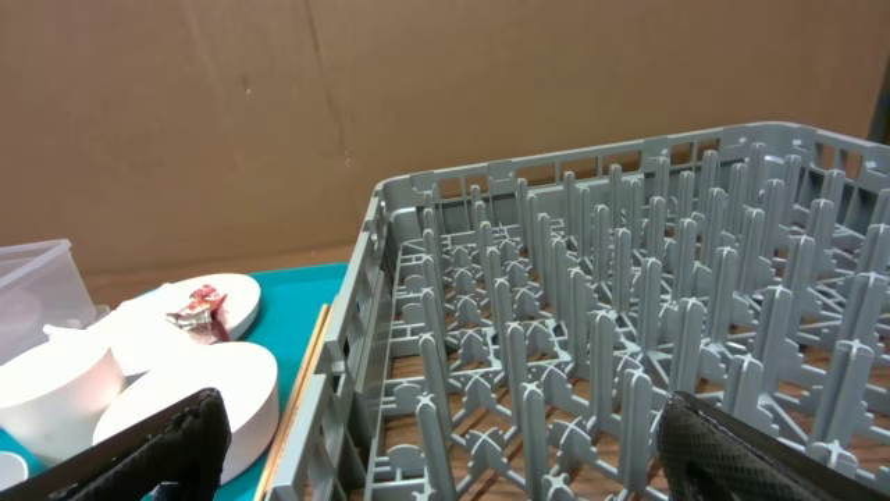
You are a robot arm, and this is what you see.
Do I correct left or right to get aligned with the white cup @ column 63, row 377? Left.
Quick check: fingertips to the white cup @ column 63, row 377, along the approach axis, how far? 6.8 inches.
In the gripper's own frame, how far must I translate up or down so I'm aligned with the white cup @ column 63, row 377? Down: 5.5 inches.
